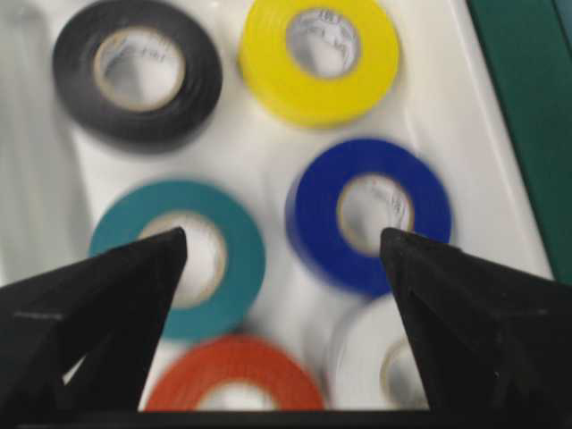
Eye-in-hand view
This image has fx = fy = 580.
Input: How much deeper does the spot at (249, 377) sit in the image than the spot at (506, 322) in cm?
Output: 14.8
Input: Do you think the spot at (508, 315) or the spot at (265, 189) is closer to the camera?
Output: spot at (508, 315)
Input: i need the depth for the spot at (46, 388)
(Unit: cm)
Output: 8.4
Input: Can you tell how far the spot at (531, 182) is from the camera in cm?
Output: 30.1
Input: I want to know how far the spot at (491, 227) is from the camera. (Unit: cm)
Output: 25.9
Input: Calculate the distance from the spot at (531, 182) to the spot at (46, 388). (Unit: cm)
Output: 27.5
